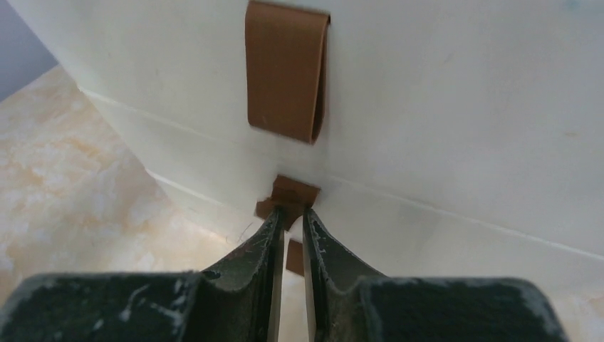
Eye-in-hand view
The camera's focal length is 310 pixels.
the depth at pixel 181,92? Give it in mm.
118 mm
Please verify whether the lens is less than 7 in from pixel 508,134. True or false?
true
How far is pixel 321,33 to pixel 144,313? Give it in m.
0.065 m
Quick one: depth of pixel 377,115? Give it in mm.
89 mm
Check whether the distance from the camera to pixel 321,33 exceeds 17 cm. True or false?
false
